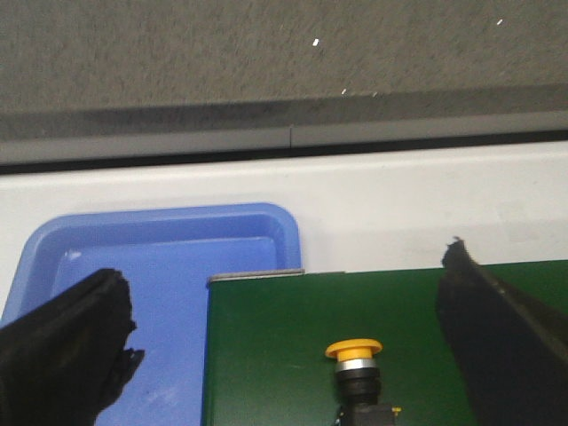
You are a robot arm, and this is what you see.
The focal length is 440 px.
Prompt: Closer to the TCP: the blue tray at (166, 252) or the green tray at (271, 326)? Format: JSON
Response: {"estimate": "green tray"}

